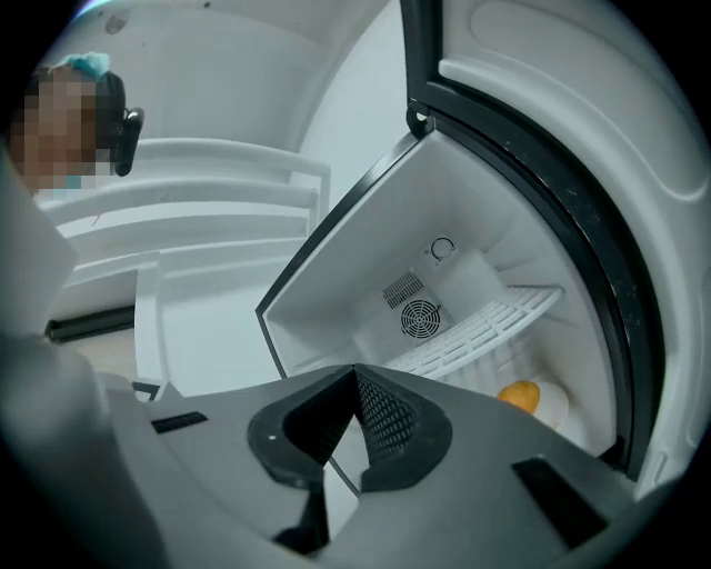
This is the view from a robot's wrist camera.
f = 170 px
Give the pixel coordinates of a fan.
x=421, y=321
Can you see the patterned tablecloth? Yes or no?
No.
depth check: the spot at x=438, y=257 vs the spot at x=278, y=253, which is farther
The spot at x=278, y=253 sits farther back.
